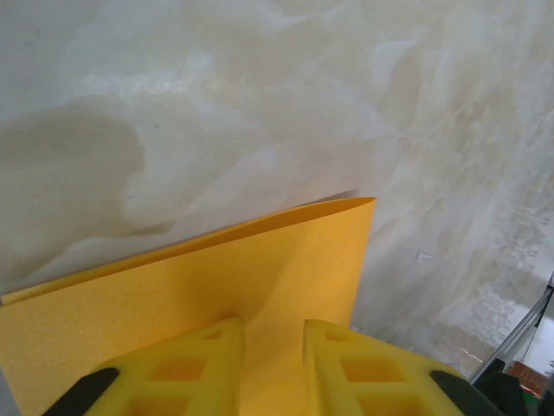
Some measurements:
farther from lens, the point at (92, 289) or the point at (407, 286) ... The point at (407, 286).
the point at (92, 289) / the point at (325, 317) distance ... 7.9 centimetres.
farther one between the point at (325, 317) and the point at (61, 344) ... The point at (325, 317).
the point at (494, 109) / the point at (61, 344) distance ... 19.5 centimetres.
camera-nearest of the point at (494, 109) and the point at (271, 256) ... The point at (271, 256).
